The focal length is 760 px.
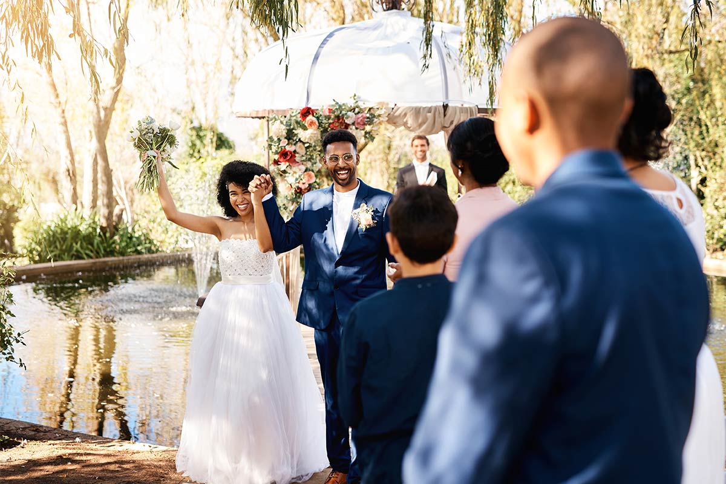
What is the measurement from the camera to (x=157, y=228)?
20.7m

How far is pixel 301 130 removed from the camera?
25.5ft

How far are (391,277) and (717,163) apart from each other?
51.7 ft

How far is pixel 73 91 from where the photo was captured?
2125cm

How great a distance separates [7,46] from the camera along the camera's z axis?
13.0ft

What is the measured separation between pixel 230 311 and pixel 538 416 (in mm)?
3837

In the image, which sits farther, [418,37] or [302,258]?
[302,258]

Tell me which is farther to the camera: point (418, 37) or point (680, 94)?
point (680, 94)

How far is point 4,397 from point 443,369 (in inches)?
290

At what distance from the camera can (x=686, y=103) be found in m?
17.1

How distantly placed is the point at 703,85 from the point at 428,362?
55.1ft

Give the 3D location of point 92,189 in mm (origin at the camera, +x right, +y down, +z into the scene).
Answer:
(-7386, -1444, 20688)

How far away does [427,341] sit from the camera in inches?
86.8

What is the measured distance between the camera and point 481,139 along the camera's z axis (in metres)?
3.01

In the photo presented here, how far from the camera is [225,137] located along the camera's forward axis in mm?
25688

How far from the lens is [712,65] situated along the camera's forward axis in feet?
51.3

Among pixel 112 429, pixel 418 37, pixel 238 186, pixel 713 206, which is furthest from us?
pixel 713 206

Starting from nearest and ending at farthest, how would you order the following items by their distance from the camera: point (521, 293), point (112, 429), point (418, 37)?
point (521, 293) → point (112, 429) → point (418, 37)

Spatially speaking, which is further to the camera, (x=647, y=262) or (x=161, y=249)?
(x=161, y=249)

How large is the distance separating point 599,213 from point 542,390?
0.26 meters

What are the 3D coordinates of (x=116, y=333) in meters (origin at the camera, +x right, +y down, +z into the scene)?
(-3.42, 1.27, 10.51)

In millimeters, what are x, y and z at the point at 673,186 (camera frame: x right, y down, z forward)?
(1043, -188, 2547)

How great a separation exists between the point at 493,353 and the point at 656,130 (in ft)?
5.48
